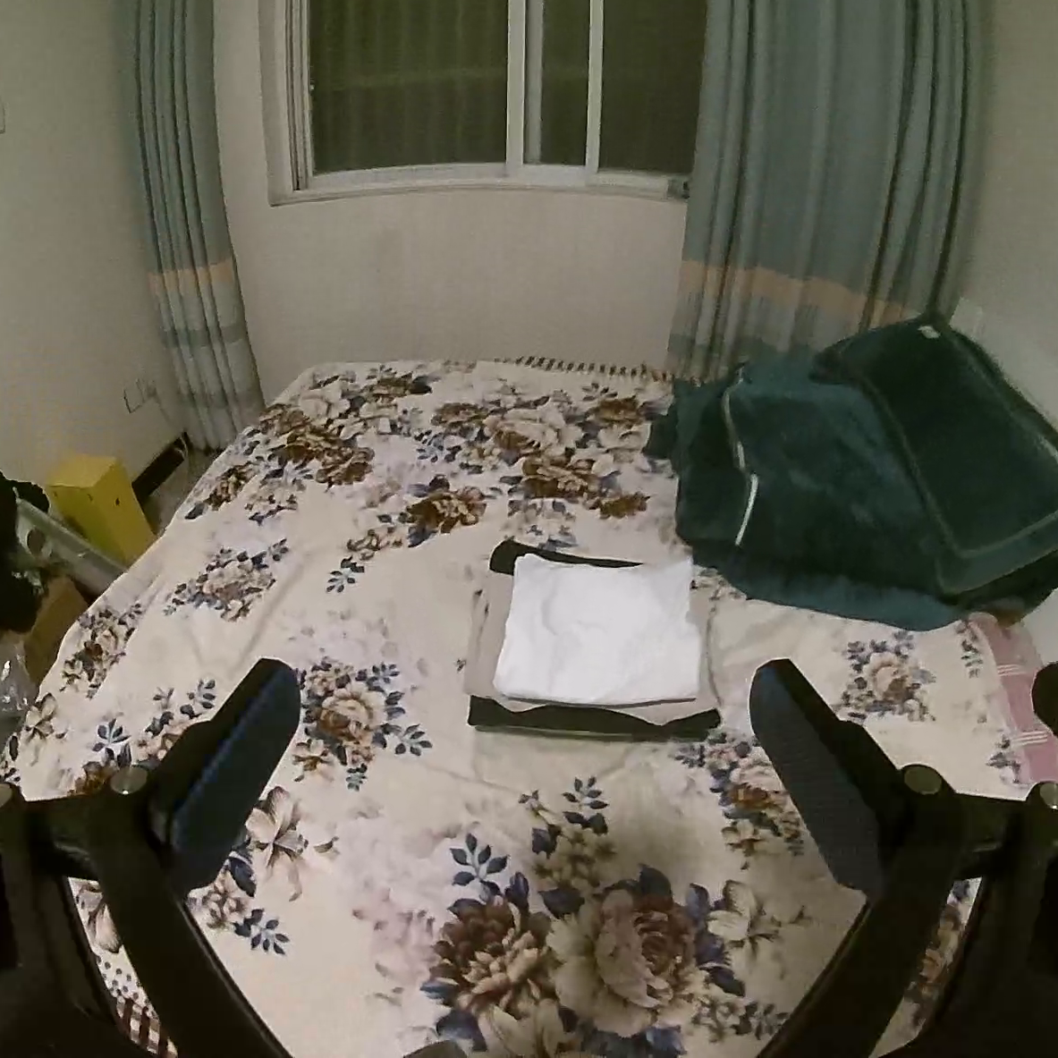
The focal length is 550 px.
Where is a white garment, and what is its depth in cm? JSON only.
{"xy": [589, 636], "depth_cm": 57.4}
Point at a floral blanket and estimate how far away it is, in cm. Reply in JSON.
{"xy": [426, 878], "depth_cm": 49.0}
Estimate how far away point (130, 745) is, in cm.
56.5
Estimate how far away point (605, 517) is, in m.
0.944
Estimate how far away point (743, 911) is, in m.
0.446
